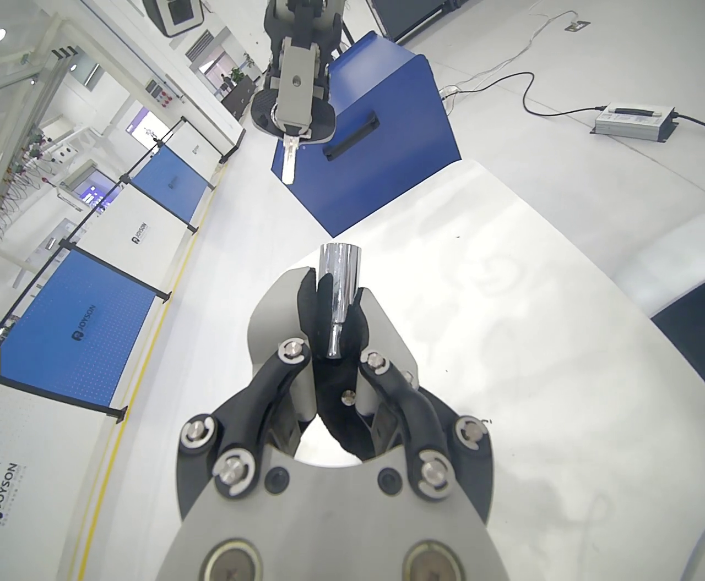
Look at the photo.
Could you tell me how far apart the chrome cylinder lock near (340, 289) and the blue cabinet near (385, 138) really are (centimeters)? Answer in JSON.
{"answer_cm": 61.6}
Looking at this photo, what's the depth of the blue cabinet near (385, 138) (centimeters)? Answer in JSON.
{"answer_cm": 60.3}
7 centimetres — is the key near (288, 160) closer than that to the camera? Answer in JSON.
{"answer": false}
What's the distance from my viewpoint to the point at (299, 390) (centimeters)? Answer in JSON.
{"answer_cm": 8.5}
Between the point at (194, 307) and the point at (533, 297), how far is it (centimeters)? Answer in JSON.
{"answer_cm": 287.4}
which is deeper the point at (518, 352) or the chrome cylinder lock near (340, 289)
Answer in JSON.
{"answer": "point at (518, 352)"}
How far away from the viewer does the point at (95, 302) sit (centimeters)? Answer in JSON.
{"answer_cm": 255.1}
Of the point at (117, 159) and the point at (519, 298), which lies nearer to the camera? Answer in JSON.
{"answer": "point at (519, 298)"}
